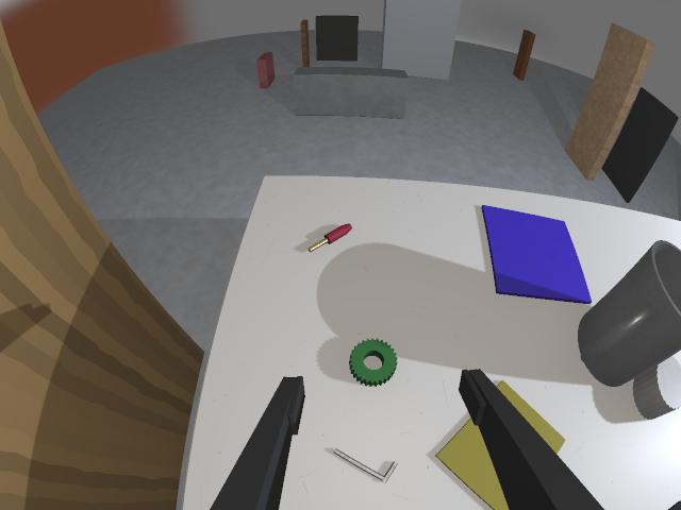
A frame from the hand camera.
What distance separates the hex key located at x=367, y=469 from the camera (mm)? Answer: Its depth is about 148 mm.
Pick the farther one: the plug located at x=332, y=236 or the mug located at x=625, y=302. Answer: That's the plug.
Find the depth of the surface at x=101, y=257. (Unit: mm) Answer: That's 411 mm.
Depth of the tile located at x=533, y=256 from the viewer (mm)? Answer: The camera is 242 mm from the tile located at x=533, y=256.
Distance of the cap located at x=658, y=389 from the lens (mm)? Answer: 131 mm from the camera.
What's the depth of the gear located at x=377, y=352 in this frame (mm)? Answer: Somewhere near 189 mm.
